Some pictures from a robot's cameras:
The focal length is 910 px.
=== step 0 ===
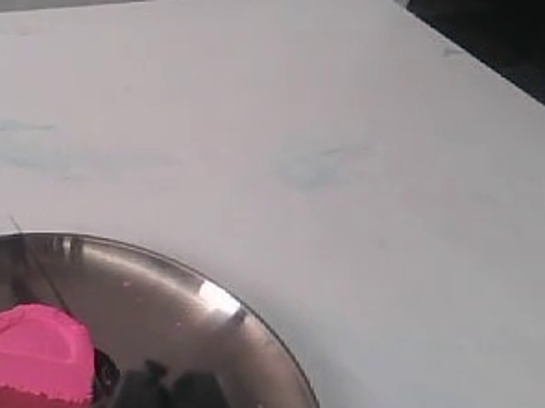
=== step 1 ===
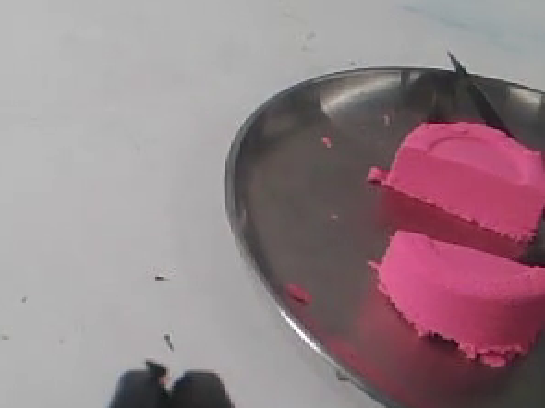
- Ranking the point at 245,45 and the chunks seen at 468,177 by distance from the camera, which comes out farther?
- The point at 245,45.
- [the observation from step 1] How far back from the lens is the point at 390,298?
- Around 374 mm.
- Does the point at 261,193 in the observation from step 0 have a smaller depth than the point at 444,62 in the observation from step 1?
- No.
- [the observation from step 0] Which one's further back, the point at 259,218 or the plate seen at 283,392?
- The point at 259,218.
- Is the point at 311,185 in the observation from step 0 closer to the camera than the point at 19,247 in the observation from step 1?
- No.
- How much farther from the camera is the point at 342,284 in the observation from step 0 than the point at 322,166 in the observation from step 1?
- 177 mm.
